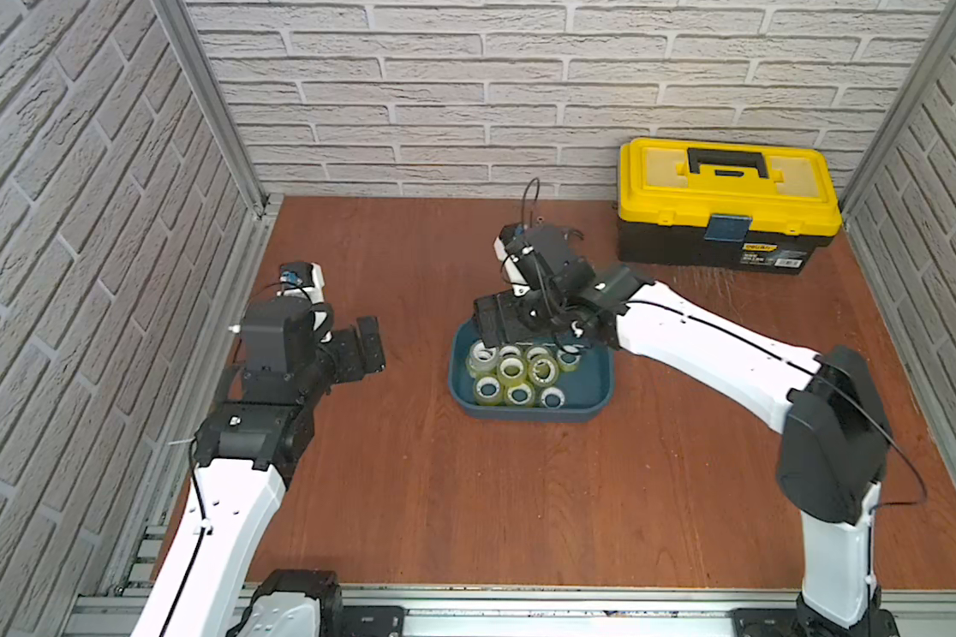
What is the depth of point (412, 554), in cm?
82.2
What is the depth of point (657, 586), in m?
0.803
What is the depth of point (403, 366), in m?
1.002
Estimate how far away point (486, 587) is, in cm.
81.9
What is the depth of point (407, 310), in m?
1.072
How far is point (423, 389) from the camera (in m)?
0.976
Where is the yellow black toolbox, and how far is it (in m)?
(763, 207), 1.004 m
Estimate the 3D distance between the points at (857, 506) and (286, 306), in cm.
54.3
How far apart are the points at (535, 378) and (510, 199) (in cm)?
42.6
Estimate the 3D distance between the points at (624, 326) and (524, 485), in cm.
38.0
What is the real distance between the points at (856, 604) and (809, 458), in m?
0.254
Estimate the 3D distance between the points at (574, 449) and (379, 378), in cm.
32.6
